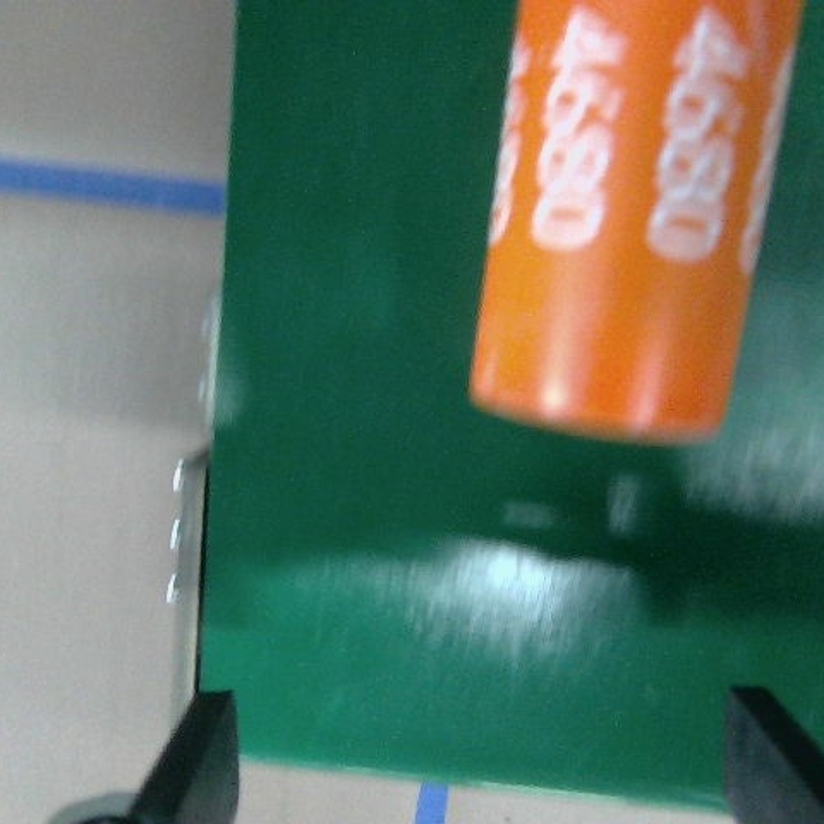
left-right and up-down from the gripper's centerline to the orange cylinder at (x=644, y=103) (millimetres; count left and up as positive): [-22, +109]
